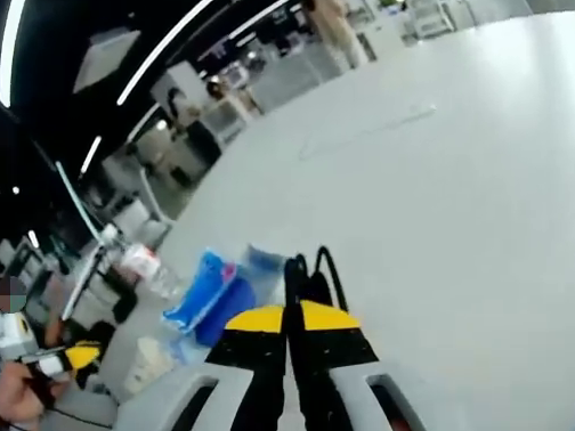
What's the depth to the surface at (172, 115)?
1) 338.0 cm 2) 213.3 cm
1
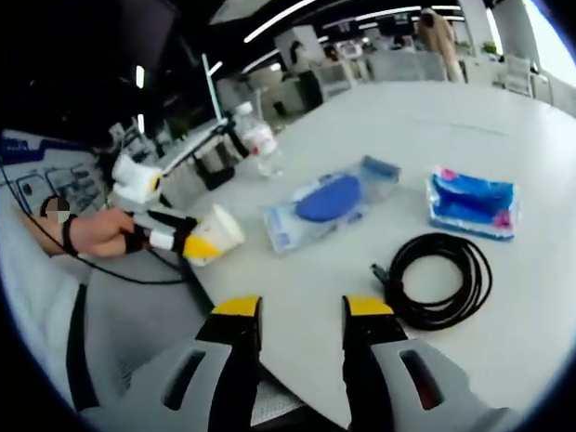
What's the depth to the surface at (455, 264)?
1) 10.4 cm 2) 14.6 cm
2
